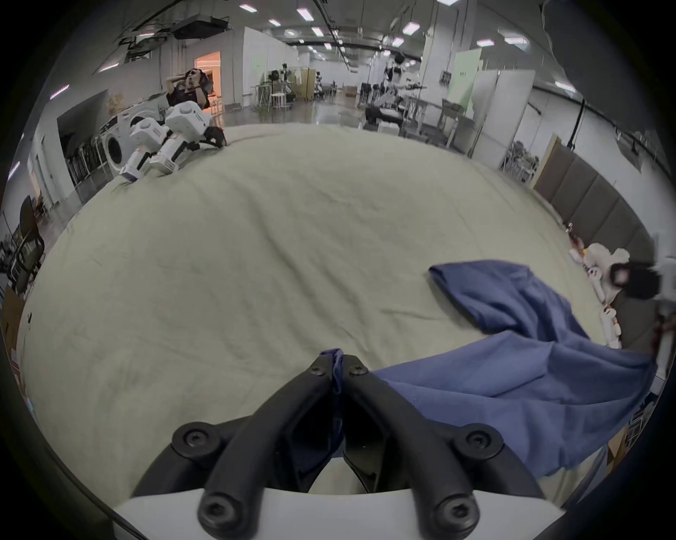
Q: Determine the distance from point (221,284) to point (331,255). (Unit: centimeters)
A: 11.6
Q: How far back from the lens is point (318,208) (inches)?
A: 10.4
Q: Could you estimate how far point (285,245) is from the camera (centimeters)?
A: 21.3
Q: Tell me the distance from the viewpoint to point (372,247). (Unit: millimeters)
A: 227
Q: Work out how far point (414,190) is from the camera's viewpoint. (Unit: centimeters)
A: 34.3
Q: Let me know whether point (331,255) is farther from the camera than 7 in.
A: yes
